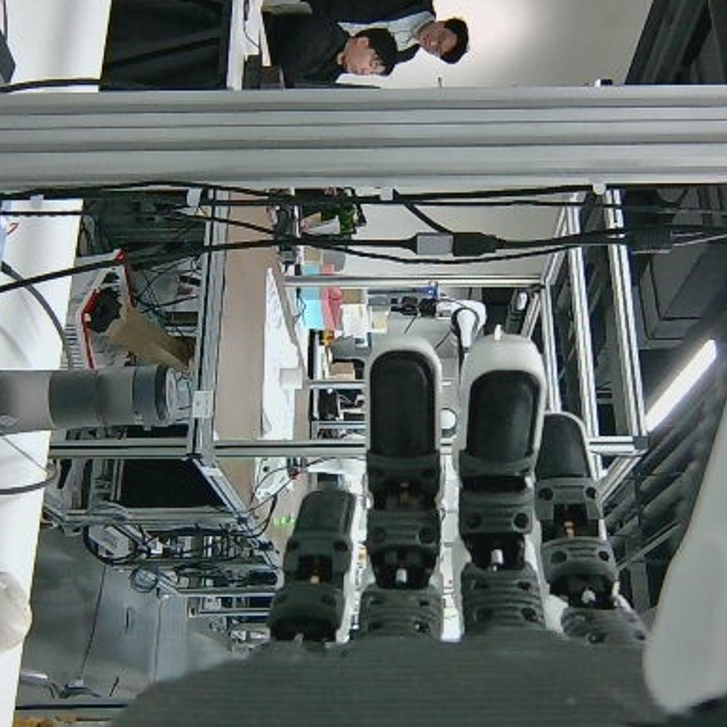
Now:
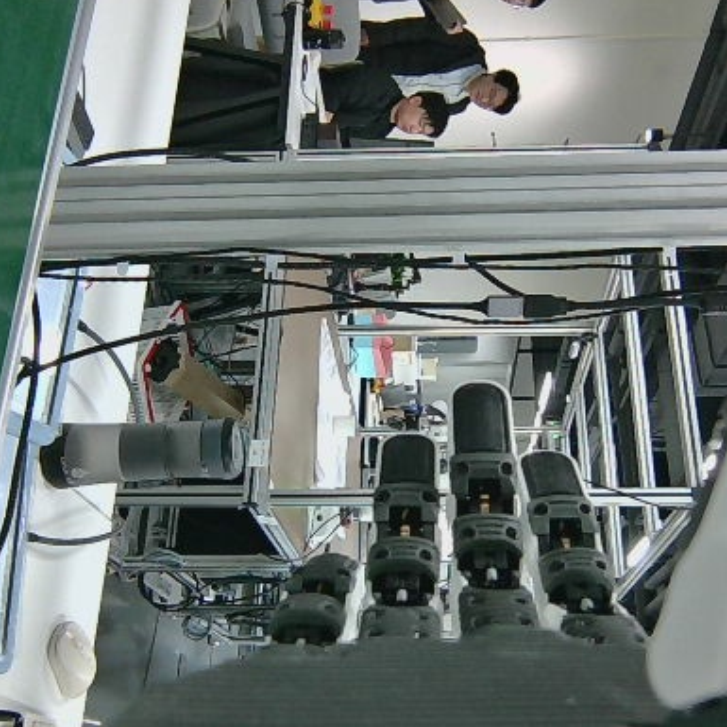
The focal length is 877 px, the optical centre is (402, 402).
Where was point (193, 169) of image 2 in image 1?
[109, 100]
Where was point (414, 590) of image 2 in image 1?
moved
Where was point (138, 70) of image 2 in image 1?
[65, 3]
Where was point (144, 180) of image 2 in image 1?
[57, 111]
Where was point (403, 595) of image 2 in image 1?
moved
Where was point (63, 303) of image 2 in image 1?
out of view
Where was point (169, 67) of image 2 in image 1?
out of view
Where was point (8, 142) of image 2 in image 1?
out of view
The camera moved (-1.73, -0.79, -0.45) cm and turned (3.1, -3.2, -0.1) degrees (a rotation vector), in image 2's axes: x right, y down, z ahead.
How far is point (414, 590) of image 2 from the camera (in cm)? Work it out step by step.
In image 1: it moved, so can't triangulate
Depth by eye ≈ 21.3 cm
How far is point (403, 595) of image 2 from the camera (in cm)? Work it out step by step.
In image 1: it moved, so can't triangulate
Depth by eye ≈ 21.3 cm
